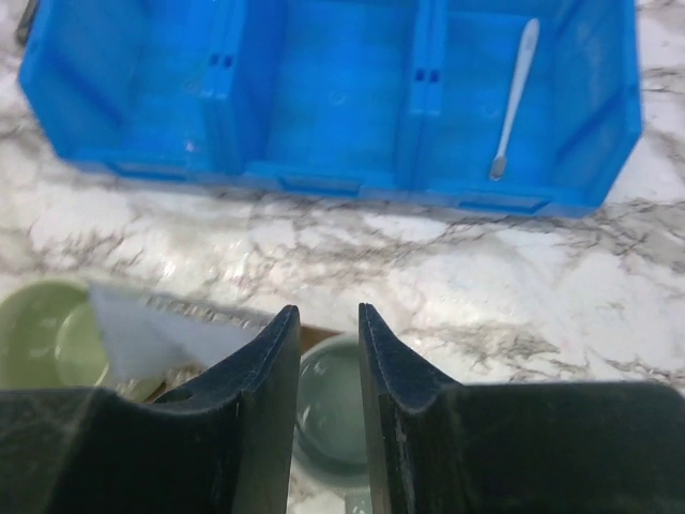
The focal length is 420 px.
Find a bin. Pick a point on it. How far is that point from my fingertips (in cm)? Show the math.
Where the fingertips would meet: pixel (329, 315), depth ≈ 14.9 cm
Bin: pixel (321, 177), depth ≈ 34.8 cm
Ahead = object depth − fingertip depth = 34.8 − 14.9 = 19.9 cm
Right of the fingertips ≈ -1.4 cm
Down from the fingertips ≈ -8.8 cm
Total distance = √(ahead² + right² + down²) = √(19.9² + (-1.4)² + (-8.8)²) = 21.8 cm
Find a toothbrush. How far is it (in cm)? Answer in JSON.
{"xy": [514, 91], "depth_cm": 41.1}
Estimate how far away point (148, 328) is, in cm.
21.5
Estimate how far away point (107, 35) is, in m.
0.388
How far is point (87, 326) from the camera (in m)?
0.349
